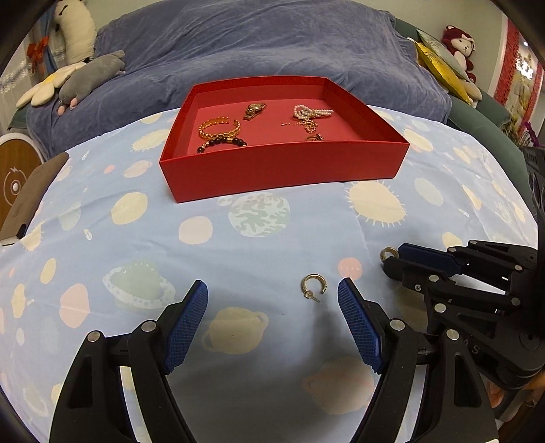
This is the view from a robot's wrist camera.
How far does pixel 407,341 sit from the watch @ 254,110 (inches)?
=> Roughly 12.8 inches
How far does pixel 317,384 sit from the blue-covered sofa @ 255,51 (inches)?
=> Roughly 41.8 inches
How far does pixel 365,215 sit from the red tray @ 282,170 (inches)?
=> Roughly 3.4 inches
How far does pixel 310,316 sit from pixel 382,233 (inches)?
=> Roughly 3.9 inches
